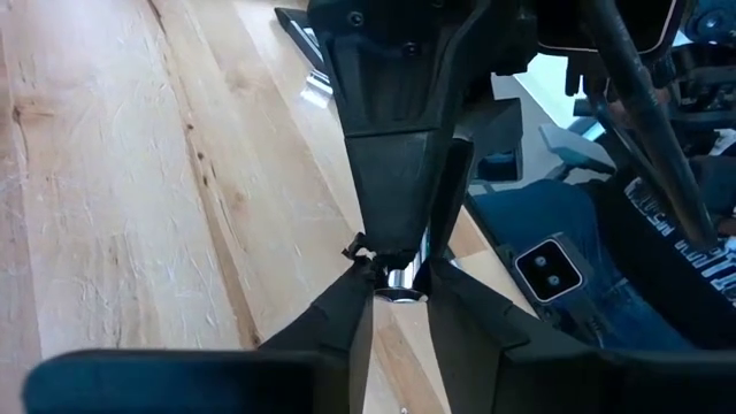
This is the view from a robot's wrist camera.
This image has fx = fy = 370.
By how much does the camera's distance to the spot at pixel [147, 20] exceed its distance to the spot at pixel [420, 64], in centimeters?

approximately 19.4 cm

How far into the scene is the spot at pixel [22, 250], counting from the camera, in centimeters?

approximately 17.1 cm

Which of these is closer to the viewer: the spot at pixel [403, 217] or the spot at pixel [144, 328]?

the spot at pixel [403, 217]

